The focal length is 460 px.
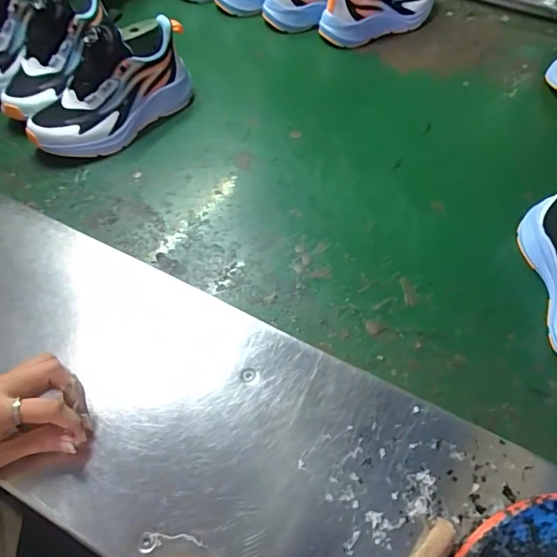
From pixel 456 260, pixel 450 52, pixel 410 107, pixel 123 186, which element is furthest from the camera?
pixel 450 52

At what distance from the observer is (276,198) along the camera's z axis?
23.38 inches

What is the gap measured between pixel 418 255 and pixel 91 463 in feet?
1.321

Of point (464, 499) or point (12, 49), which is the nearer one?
point (464, 499)

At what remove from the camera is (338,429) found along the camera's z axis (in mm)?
404

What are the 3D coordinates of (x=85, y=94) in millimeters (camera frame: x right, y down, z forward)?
(-247, -236, 603)

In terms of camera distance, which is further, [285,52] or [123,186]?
[285,52]

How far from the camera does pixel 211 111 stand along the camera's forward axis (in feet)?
2.291

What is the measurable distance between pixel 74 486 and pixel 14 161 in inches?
17.95

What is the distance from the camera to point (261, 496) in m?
0.375

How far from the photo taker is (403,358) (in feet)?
1.545

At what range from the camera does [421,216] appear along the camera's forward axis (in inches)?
23.02

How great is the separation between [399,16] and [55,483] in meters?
0.828

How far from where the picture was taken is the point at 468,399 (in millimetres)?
445

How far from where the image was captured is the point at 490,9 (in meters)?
0.847

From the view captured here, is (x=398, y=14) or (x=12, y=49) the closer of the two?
(x=12, y=49)

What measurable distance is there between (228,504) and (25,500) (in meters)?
0.167

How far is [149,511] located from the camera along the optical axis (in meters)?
0.369

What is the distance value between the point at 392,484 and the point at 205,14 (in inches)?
32.48

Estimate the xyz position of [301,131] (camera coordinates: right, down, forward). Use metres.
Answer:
(0.033, -0.210, 0.665)

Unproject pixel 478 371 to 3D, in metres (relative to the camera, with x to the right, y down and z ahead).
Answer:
(0.203, 0.095, 0.463)

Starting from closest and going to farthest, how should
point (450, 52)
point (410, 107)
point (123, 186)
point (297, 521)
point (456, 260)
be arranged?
point (297, 521), point (456, 260), point (123, 186), point (410, 107), point (450, 52)

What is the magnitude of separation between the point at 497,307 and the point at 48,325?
1.558 ft
